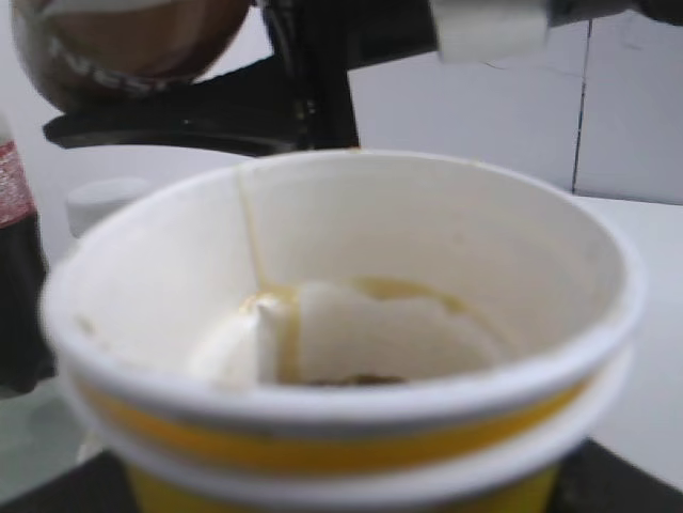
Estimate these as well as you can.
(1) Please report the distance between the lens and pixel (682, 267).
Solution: It's about 42.9 cm away.
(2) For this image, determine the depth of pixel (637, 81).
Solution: 55.8 cm, roughly.
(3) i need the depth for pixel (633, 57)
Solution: It's roughly 55.3 cm from the lens.
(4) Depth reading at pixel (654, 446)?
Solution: Depth: 26.7 cm.
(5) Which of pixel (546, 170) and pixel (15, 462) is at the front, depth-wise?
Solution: Going with pixel (15, 462).
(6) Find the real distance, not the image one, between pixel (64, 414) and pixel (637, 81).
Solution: Best guess: 59.9 cm.
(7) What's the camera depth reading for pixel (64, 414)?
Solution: About 31.9 cm.
